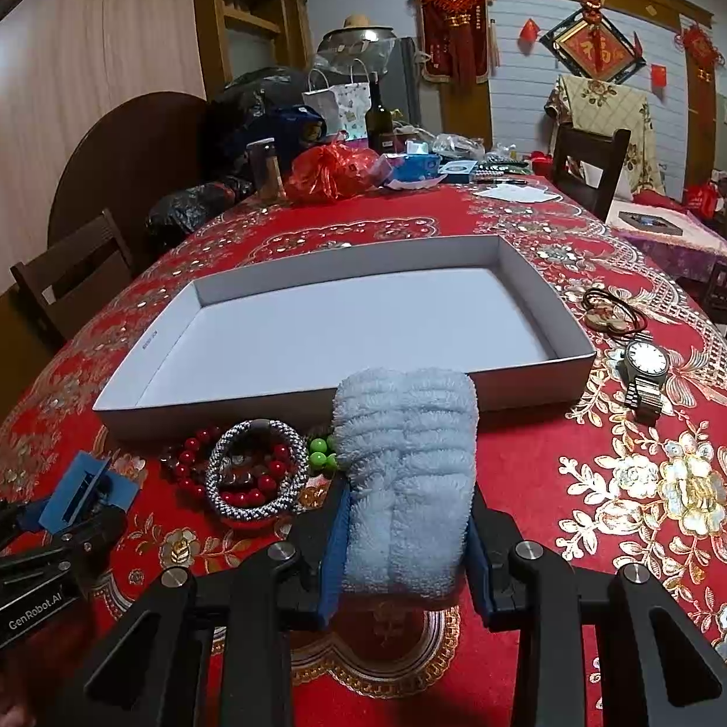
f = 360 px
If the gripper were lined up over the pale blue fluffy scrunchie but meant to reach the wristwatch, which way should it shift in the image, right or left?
Right.
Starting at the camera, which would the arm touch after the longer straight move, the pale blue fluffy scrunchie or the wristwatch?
The wristwatch.
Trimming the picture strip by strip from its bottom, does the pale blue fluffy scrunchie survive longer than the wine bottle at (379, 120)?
No.
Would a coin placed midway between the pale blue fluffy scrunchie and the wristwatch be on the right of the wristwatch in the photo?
No.
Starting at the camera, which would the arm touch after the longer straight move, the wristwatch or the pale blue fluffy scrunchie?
The wristwatch.
